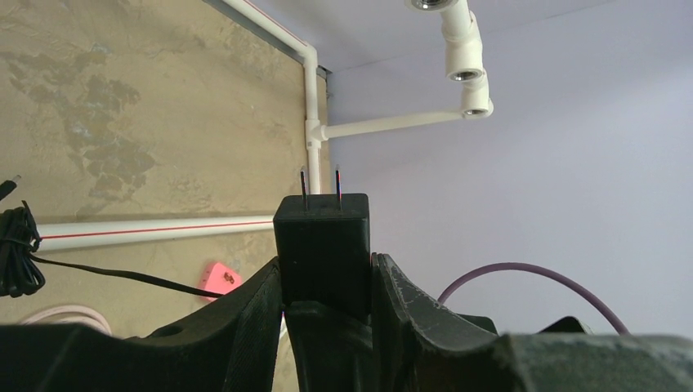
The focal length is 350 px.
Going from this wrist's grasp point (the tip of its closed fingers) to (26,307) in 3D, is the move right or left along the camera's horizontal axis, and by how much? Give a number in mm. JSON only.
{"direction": "left", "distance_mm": 297}

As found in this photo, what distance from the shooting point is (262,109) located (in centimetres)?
66.4

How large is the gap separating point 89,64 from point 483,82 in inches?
18.91

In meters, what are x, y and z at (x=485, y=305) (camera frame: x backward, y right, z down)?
(-0.781, 0.297, 0.239)

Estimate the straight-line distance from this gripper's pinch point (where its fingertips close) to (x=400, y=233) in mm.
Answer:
736

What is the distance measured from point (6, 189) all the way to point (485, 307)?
2.654 ft

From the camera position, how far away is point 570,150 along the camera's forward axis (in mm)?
721

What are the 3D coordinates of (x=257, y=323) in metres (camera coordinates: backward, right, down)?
(-0.083, -0.022, 0.030)

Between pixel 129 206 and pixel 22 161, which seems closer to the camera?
pixel 22 161

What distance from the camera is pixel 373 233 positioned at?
0.90 m

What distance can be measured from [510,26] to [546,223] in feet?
1.44

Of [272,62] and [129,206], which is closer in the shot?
[129,206]

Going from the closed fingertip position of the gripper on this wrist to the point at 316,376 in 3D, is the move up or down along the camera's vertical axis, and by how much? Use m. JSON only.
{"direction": "down", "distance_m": 0.048}

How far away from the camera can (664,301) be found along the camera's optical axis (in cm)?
64.8

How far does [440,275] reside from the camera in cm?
82.6

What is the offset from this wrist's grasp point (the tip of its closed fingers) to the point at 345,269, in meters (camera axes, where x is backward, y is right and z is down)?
(0.021, 0.006, 0.001)

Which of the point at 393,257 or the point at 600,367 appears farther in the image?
the point at 393,257

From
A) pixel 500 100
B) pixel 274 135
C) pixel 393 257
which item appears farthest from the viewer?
pixel 393 257

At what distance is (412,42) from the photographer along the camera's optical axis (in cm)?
81.9

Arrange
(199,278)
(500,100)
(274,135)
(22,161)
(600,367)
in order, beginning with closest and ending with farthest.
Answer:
(600,367) < (22,161) < (199,278) < (274,135) < (500,100)

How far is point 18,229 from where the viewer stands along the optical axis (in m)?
0.31

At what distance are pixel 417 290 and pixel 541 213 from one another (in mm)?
747

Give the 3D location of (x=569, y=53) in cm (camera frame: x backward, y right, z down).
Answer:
(-72.8, 45.5, -30.5)

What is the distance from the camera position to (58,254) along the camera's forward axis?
35.0cm

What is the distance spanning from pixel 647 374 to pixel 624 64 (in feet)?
2.88

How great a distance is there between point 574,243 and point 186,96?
765 mm

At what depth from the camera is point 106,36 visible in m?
0.41
